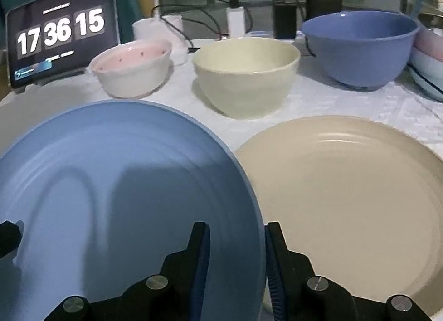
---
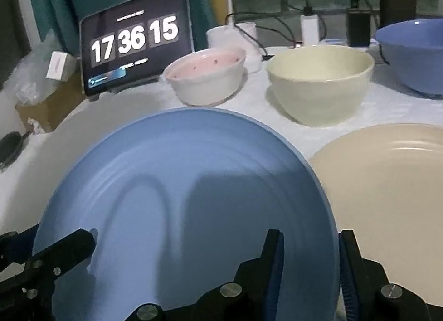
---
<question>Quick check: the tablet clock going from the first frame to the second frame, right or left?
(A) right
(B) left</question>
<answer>A</answer>
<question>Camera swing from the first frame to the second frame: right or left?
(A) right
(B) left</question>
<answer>B</answer>
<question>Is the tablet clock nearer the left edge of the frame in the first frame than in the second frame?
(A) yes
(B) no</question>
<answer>A</answer>
